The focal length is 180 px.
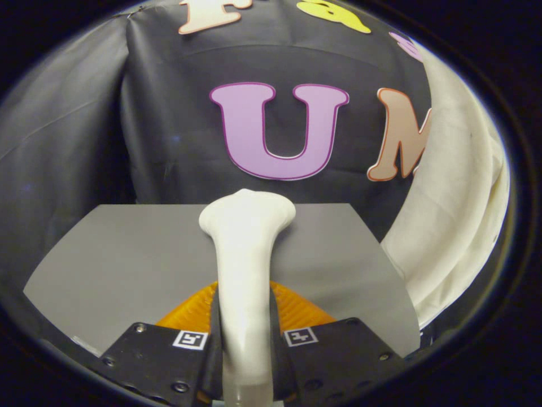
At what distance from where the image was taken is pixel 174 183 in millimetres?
477

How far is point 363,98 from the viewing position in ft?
1.111

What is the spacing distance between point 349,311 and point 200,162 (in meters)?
0.476

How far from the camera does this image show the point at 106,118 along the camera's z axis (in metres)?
0.251

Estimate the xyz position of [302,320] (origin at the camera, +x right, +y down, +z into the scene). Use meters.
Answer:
(0.021, 0.076, 0.085)

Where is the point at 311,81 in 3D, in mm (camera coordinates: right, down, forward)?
(106, -324, 331)

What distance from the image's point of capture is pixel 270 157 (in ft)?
1.451

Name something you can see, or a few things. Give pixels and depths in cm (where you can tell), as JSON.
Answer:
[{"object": "black cloth wall", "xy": [163, 124], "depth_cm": 37.4}, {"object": "garment steamer", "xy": [245, 266]}, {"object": "grey table", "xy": [118, 254], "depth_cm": 15.8}, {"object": "white garment", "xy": [451, 215]}]

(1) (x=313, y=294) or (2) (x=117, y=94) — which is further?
(2) (x=117, y=94)

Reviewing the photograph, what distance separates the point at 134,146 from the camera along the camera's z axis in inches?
13.88

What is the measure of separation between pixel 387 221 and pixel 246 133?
522 mm

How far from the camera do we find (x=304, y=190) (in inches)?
19.14

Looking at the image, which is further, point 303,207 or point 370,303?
point 303,207

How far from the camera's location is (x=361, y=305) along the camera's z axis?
12.7cm

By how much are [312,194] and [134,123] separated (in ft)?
1.683

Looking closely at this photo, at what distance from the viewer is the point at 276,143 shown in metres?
0.425

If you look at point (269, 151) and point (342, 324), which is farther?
point (269, 151)

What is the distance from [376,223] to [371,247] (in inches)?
15.50
